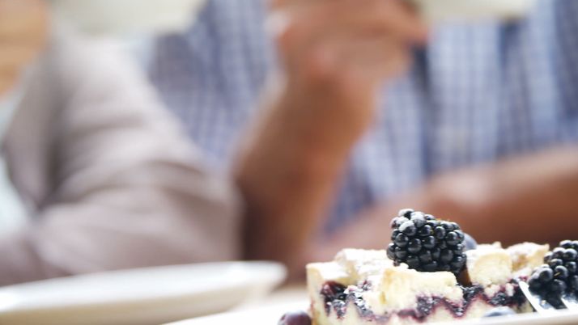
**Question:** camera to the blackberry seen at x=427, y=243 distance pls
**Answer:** 580 mm

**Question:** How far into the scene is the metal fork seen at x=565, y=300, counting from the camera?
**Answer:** 565 mm

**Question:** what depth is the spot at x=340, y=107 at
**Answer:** 1094 mm

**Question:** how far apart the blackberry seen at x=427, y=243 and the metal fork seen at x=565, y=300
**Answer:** 51 mm

